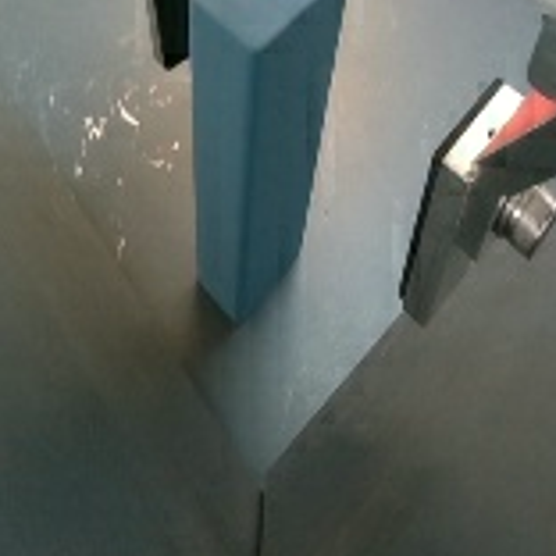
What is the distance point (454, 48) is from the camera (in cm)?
28.0

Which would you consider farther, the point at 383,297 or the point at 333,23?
the point at 383,297

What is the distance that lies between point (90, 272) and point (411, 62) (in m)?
0.17

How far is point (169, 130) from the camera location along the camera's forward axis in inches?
9.53

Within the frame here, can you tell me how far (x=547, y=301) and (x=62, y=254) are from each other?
6.09 inches

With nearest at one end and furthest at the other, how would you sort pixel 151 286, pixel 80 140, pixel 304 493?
pixel 304 493
pixel 151 286
pixel 80 140

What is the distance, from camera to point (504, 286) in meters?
0.19

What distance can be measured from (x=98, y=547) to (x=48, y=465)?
0.062ft

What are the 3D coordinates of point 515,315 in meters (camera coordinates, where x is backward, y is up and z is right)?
(-0.172, -0.009, 0.073)

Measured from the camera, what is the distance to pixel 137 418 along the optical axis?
159 millimetres

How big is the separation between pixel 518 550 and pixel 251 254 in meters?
0.10

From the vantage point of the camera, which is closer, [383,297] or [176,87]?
[383,297]

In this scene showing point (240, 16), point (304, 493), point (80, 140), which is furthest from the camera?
point (80, 140)

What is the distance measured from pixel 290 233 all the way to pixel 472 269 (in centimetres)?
6.8

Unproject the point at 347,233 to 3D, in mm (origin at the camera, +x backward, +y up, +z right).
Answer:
(-229, 14, 28)

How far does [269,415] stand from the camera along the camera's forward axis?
0.20 meters

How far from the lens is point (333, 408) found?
19.0 cm

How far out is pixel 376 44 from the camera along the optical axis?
0.903 ft

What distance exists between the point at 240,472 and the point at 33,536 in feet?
0.24

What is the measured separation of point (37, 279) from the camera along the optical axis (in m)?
0.17

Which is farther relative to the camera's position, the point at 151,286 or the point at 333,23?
the point at 151,286

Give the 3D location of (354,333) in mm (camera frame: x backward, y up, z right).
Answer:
(-212, -16, 29)

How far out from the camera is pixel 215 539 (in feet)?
0.49
